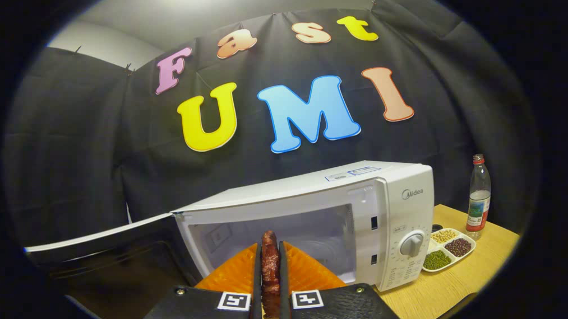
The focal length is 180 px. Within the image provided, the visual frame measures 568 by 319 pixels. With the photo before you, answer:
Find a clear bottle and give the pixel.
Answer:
[478,197]

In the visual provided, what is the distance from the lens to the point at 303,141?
654mm

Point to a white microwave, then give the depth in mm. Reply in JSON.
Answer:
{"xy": [388, 214], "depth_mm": 176}

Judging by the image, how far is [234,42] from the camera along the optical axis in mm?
770

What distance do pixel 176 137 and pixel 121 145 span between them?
41.1cm

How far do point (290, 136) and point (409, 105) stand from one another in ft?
1.776

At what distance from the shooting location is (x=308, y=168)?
25.25 inches

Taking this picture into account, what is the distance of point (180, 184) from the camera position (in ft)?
2.275

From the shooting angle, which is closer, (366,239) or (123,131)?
(366,239)

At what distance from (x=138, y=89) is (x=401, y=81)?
57.31 inches

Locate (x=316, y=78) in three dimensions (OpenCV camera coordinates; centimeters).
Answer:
(13.7, -37.9, 67.6)

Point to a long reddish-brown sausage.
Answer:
(270,273)

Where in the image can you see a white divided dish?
[447,248]

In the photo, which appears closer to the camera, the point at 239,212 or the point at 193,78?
the point at 239,212

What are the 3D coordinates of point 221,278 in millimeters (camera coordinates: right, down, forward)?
(-35, 80, 81)

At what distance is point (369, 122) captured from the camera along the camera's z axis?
63.1 cm

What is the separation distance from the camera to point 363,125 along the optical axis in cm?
63.3

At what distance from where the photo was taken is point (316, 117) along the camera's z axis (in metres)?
0.655

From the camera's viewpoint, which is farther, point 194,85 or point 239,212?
point 194,85

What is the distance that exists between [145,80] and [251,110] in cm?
84.0

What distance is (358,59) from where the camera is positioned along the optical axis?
2.201 ft

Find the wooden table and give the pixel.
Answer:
(444, 292)
